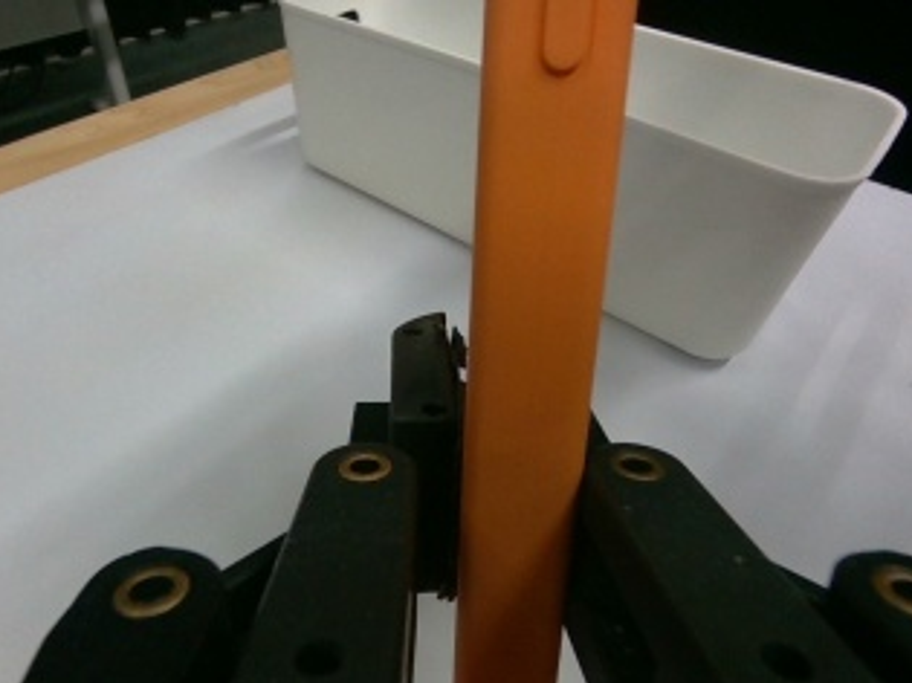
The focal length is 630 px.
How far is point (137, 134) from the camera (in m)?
0.444
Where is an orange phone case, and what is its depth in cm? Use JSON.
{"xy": [557, 53], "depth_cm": 5.8}
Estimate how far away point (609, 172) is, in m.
0.062
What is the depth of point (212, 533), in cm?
21.0
